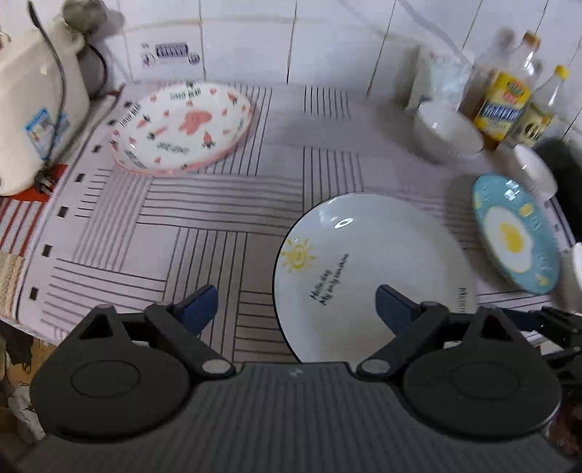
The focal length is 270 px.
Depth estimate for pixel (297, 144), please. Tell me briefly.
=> I'd say 34.0 cm.
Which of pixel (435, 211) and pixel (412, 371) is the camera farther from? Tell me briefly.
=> Pixel (435, 211) lies farther out.
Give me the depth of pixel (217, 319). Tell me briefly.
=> Roughly 21.8 cm.
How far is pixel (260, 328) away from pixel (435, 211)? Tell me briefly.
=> It comes to 24.8 cm.
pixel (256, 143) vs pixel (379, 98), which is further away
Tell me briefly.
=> Pixel (379, 98) is further.
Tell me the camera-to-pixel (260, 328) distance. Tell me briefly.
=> The depth is 21.8 cm.
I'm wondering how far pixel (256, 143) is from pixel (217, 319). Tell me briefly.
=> 22.2 cm
